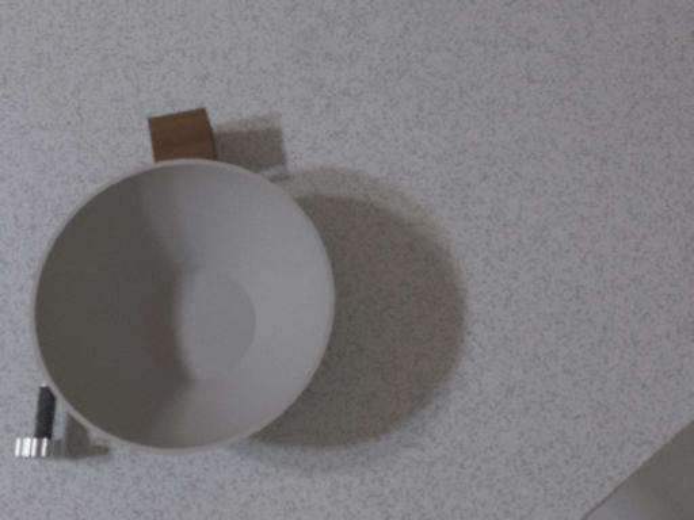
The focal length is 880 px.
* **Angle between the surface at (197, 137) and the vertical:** 90°
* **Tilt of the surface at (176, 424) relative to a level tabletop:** 50°
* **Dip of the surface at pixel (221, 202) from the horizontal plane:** 54°
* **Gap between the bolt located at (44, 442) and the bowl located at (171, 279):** 2.1 centimeters
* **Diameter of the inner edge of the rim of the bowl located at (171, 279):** 13.5 centimeters
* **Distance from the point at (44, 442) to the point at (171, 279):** 10.1 centimeters
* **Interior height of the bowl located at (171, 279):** 5.0 centimeters
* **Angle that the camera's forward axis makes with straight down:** 17°
